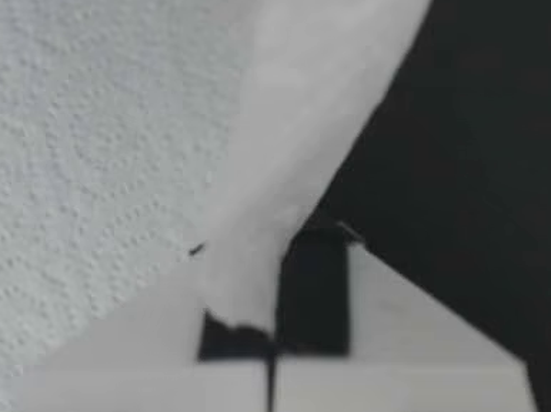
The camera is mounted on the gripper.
Q: I want to know how far the surface at (537, 355) is from the camera. Report lengths in millimeters. A rough figure will do.
A: 196 millimetres.
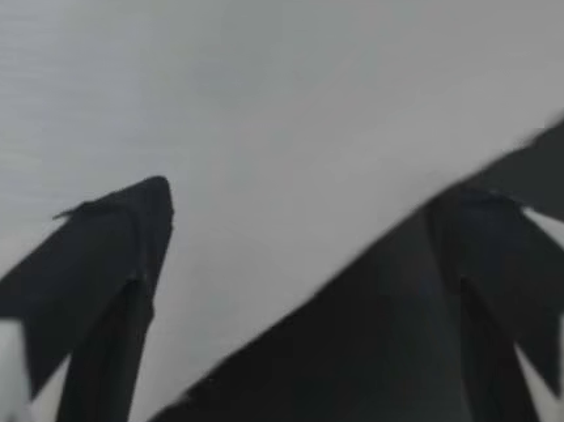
Q: I want to know how far the surface at (339, 258) is from the camera. Report lengths in millimeters. A rough figure will do.
A: 204 millimetres.
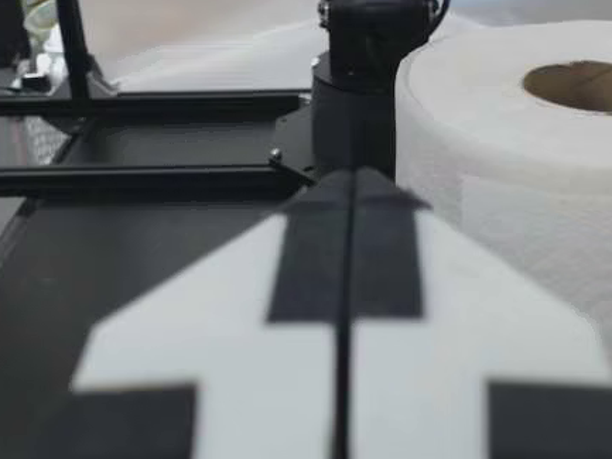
Q: I want to know how far the surface at (51, 342) is from the camera. Report lengths in millimeters. A rough figure will do.
A: 631 millimetres.
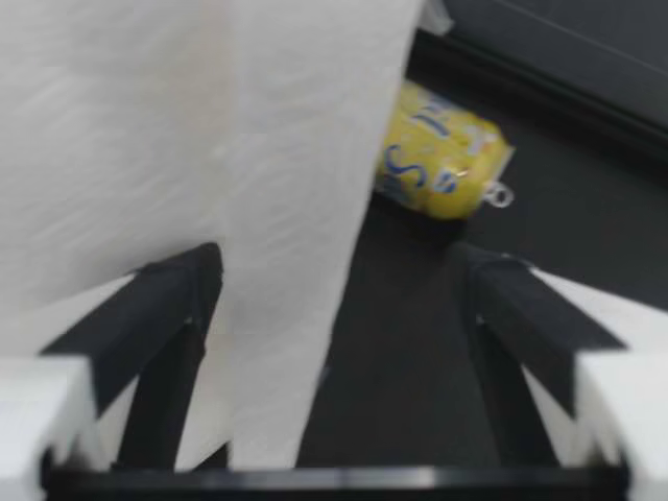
Q: I want to know how far the surface at (380, 227) is from the camera. Report lengths in millimeters. A rough figure will do.
A: 418 millimetres.
